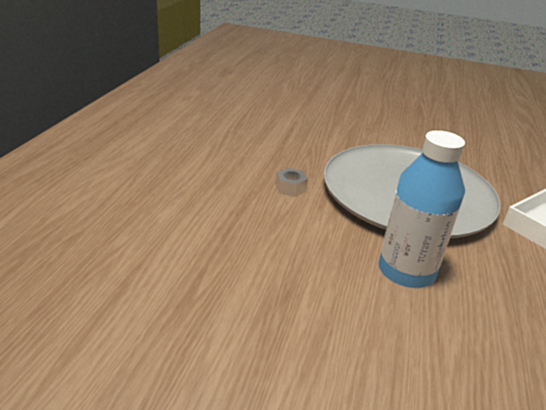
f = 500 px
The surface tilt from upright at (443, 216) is 0°.
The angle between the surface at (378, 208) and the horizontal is 0°.
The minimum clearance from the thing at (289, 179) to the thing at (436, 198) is 12 centimetres.
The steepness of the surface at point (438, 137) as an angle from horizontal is 0°.
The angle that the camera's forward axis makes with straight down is 57°.
